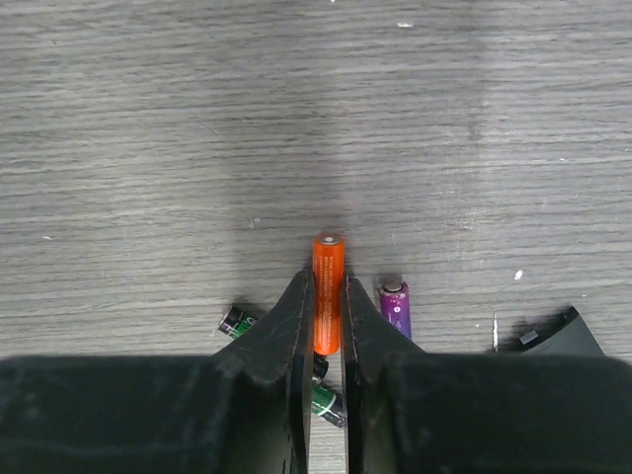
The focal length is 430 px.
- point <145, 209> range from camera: 14.6 centimetres.
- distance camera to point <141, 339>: 16.5 centimetres.
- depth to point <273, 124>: 13.3 centimetres.
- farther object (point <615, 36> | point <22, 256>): Point <22, 256>.
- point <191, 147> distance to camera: 13.7 centimetres.
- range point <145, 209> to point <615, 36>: 15.4 centimetres.
